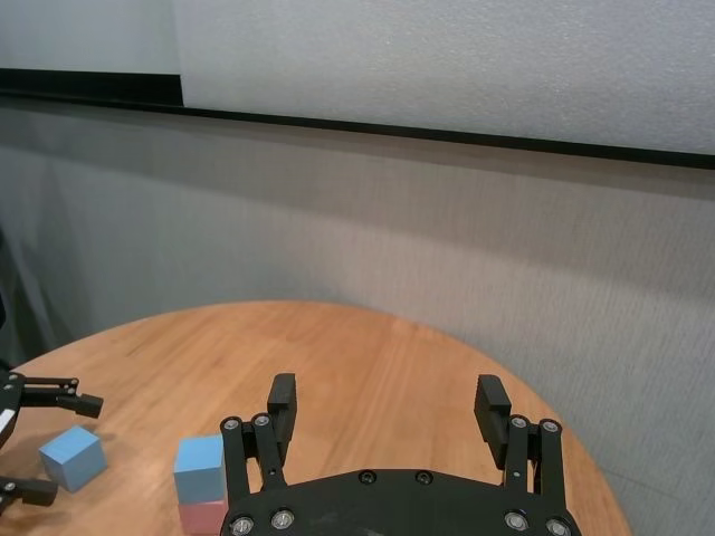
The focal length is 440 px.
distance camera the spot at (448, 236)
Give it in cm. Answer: 52.4 centimeters.
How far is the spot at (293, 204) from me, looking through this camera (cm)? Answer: 63.7 centimeters.
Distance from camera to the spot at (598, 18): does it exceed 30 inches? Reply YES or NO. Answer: NO.
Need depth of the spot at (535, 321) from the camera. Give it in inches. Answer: 19.7 inches.
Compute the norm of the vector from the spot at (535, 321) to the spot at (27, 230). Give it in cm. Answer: 128.5 centimeters.
